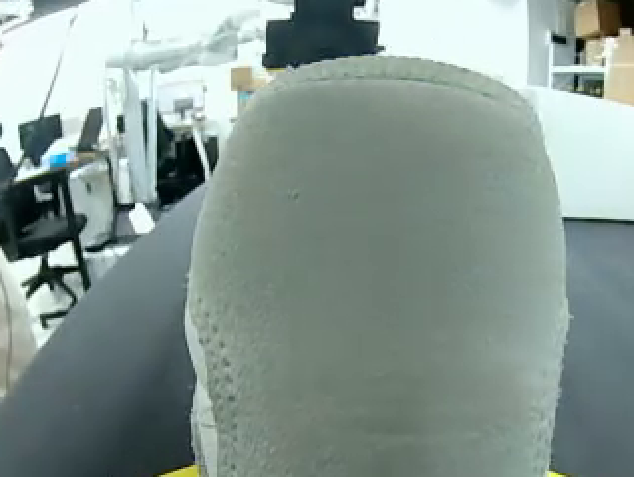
Prompt: Let me know whether the spot at (177, 267) is farther from the camera than 0.2 meters. (Y/N)
Response: Y

Prompt: Pick the nearer of the spot at (386, 410) and the spot at (150, 199).
Response: The spot at (386, 410) is nearer the lens.

Prompt: Compute the depth of the spot at (152, 102) in camera coordinates. (in m)
Response: Its depth is about 2.08 meters.

Prompt: hey which is further back, the spot at (577, 70) or the spot at (251, 392)
Response: The spot at (577, 70) lies farther out.

